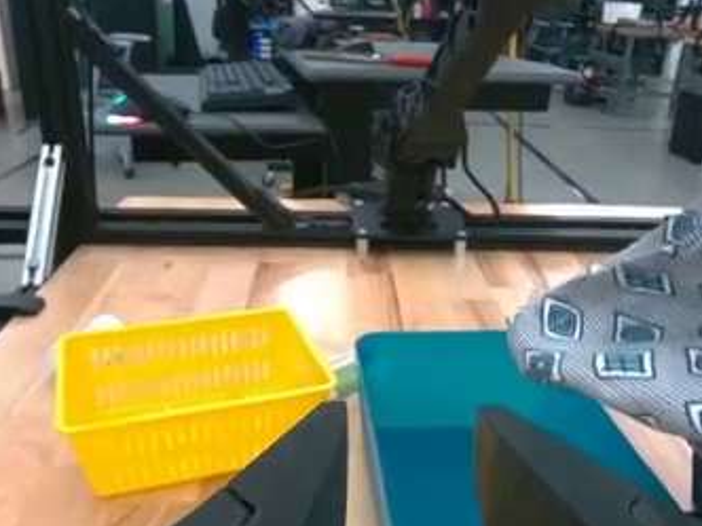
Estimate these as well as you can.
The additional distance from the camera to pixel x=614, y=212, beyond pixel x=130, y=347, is 43 centimetres.
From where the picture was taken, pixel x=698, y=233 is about 24 centimetres away.
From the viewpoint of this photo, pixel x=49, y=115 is 70 centimetres away.
